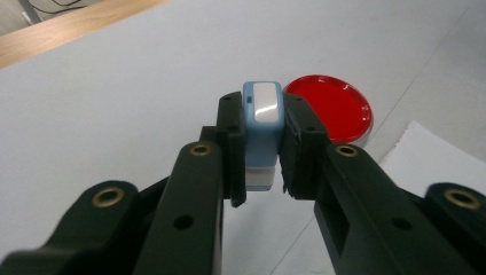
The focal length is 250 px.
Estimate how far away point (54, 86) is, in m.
0.22
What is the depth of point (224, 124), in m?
0.09
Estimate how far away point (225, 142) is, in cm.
8.5
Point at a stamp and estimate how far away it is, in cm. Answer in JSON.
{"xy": [261, 122], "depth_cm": 9.9}
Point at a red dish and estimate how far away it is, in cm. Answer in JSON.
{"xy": [334, 109], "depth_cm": 20.8}
